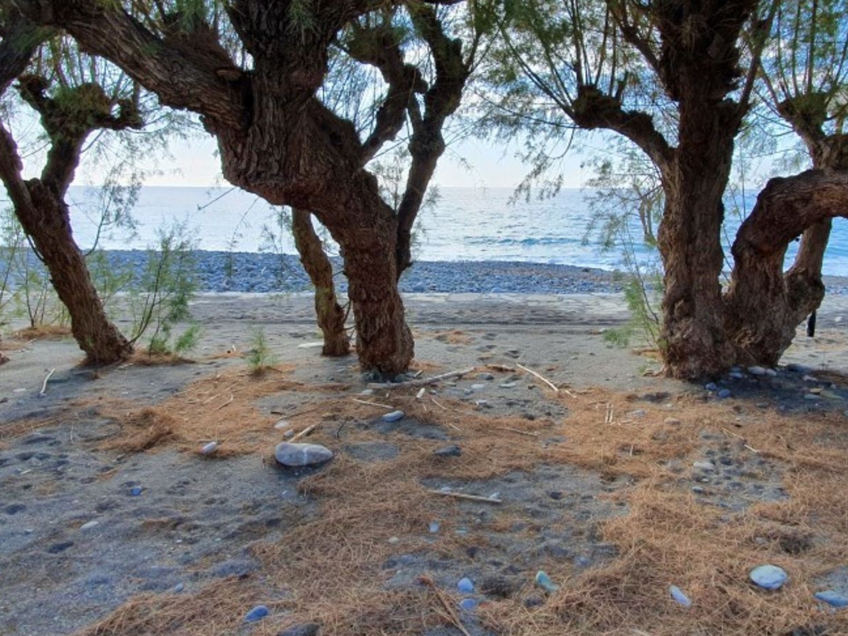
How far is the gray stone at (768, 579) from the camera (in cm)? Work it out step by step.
Endpoints: (748, 577), (788, 577)
Physical span ≈ 13.0 cm
Span in the image = 788 - 748 = 40 px
Focal length ≈ 690 px
Depth = focal length * physical span / span in the image = 690 * 13.0 / 40 = 224.2 cm
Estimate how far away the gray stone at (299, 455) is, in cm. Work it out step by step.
Endpoints: (273, 454), (333, 457)
Physical span ≈ 28.3 cm
Span in the image = sqrt((333 - 273)^2 + (457 - 454)^2) = 60 px
Depth = focal length * physical span / span in the image = 690 * 28.3 / 60 = 325.4 cm
